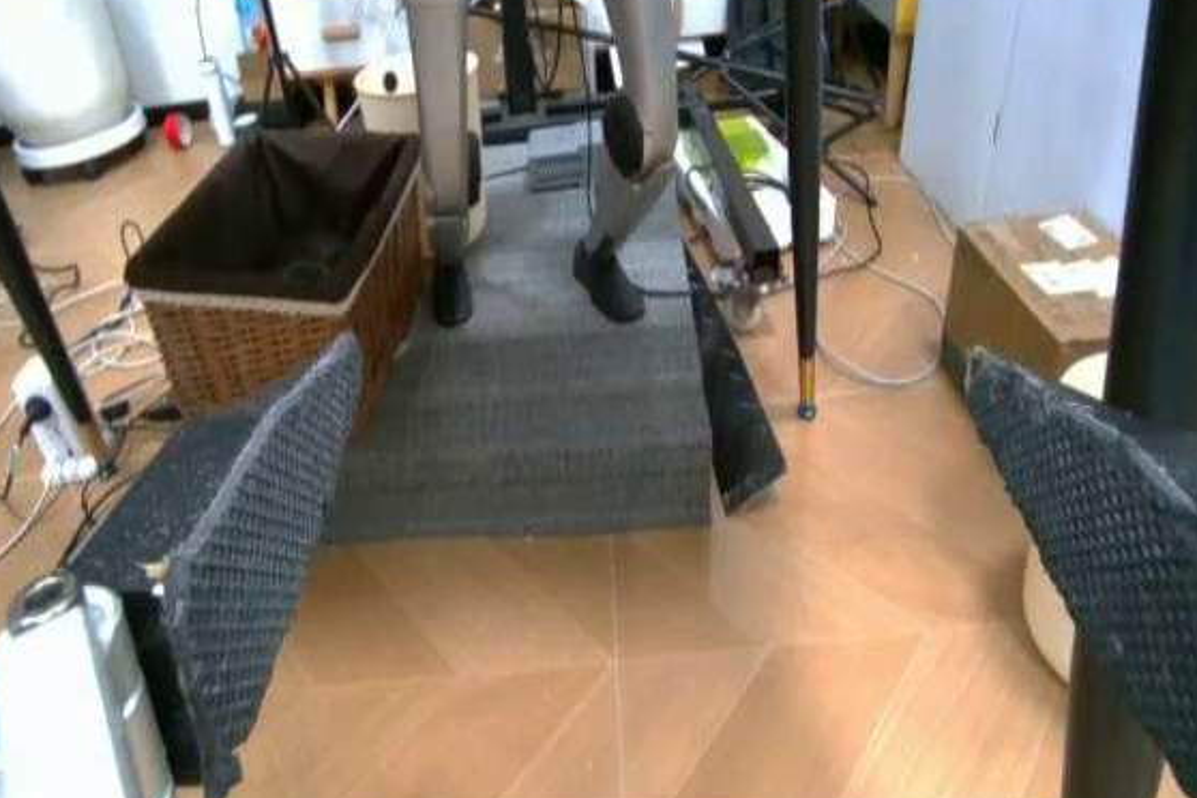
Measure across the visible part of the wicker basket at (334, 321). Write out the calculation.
True size ≈ 44.8 cm
Endpoints: (173, 390), (422, 284)
Size in the image = √((422 - 173)² + (390 - 284)²) = 271 px
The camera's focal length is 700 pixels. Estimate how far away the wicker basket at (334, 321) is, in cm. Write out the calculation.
Depth = focal length × true size / size in the image = 700 × 44.8 / 271 = 115.7 cm
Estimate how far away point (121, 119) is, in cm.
255.8
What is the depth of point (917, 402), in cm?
127.9
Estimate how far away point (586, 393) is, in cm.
115.7
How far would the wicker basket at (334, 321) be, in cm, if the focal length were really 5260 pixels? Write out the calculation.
Depth = focal length × true size / size in the image = 5260 × 44.8 / 271 = 869.5 cm
